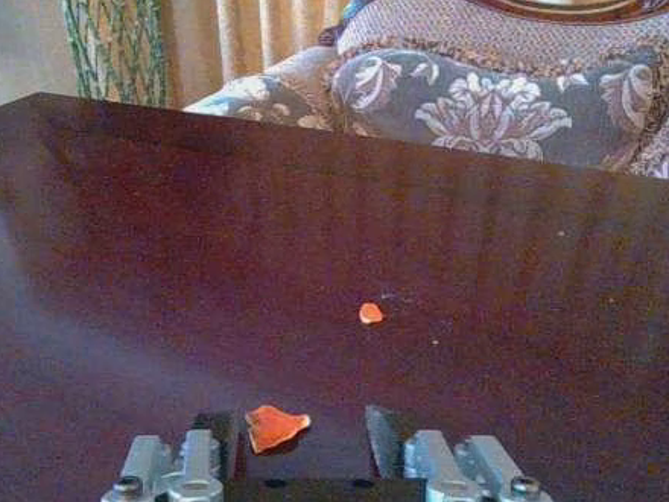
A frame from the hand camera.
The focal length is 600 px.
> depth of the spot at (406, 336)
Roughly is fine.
27 cm
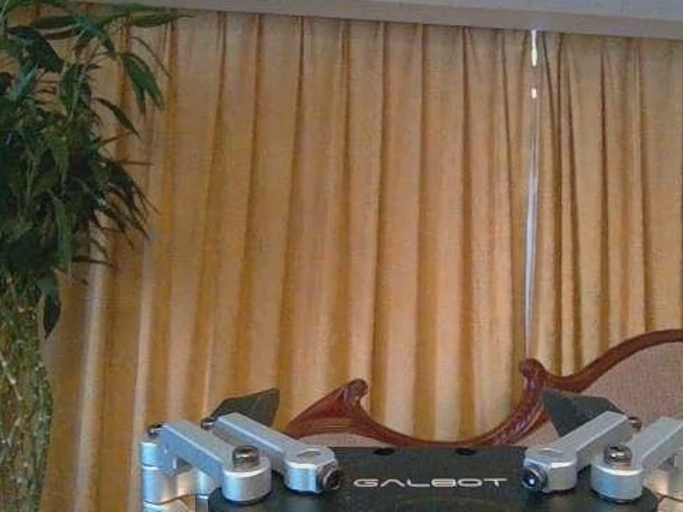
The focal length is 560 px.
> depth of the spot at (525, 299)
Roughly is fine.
222 cm
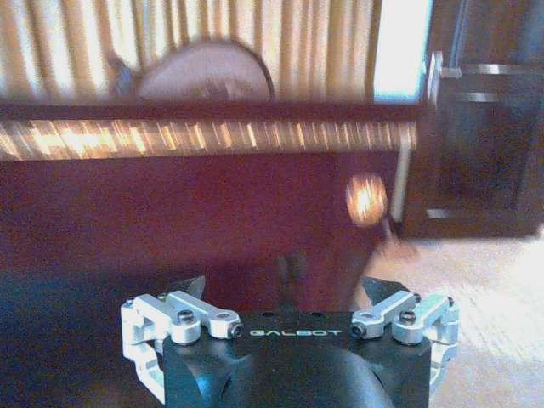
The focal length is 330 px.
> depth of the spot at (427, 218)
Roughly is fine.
181 cm
